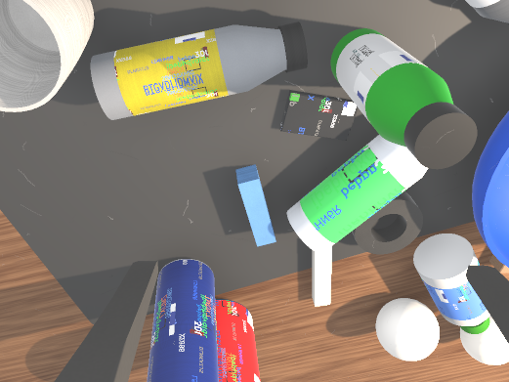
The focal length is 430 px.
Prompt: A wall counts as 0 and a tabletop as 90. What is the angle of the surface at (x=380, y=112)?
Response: approximately 18 deg

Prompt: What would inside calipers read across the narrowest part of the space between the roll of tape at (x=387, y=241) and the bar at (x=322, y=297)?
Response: approximately 0.8 inches

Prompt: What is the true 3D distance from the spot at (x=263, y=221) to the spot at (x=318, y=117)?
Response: approximately 3.8 inches

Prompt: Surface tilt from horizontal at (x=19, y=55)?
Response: approximately 86 deg

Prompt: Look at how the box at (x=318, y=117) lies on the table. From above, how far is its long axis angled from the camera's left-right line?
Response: approximately 12 deg

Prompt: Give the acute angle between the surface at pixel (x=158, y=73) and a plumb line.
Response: approximately 68 deg

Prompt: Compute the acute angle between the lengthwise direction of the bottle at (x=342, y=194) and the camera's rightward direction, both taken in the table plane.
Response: approximately 45 deg

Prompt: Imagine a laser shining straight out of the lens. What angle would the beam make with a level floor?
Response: approximately 56 deg

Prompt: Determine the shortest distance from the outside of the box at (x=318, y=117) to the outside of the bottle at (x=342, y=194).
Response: approximately 0.5 inches

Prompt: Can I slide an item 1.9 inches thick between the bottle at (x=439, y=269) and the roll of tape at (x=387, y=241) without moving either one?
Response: no

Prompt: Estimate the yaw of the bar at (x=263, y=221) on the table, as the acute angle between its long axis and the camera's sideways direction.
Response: approximately 77 deg

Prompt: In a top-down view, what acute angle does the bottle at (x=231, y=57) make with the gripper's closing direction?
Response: approximately 11 deg

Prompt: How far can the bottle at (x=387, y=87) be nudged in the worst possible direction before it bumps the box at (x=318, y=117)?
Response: approximately 0.4 inches

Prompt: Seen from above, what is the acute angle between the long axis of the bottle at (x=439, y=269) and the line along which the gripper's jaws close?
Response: approximately 58 deg

